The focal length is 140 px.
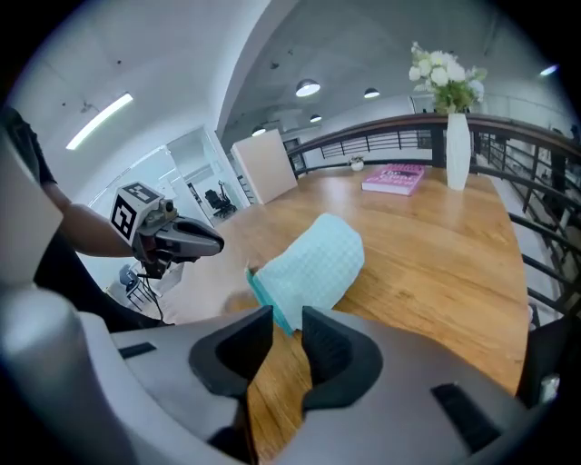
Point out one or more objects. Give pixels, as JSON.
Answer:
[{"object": "white vase", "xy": [457, 150]}]

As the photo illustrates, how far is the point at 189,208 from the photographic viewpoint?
8.308 feet

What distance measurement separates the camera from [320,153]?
6287mm

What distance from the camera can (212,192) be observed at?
4443 millimetres

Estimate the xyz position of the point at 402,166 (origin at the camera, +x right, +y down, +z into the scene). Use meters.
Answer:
(0.425, -0.272, 0.401)

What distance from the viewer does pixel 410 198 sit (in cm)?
28.9

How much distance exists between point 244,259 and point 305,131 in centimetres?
708.9

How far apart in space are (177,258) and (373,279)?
337 mm

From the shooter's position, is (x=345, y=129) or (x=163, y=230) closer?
(x=163, y=230)

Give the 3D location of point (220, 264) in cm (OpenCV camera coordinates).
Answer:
(-20.1, 7.5, 36.4)

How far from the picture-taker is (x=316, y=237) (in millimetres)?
171

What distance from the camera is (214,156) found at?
2699 mm

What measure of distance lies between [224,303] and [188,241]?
0.14m

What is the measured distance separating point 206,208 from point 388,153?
7.11m

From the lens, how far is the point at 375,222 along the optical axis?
0.27 metres

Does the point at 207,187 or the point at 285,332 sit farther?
the point at 207,187

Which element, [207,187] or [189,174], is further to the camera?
[207,187]

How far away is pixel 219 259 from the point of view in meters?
0.39
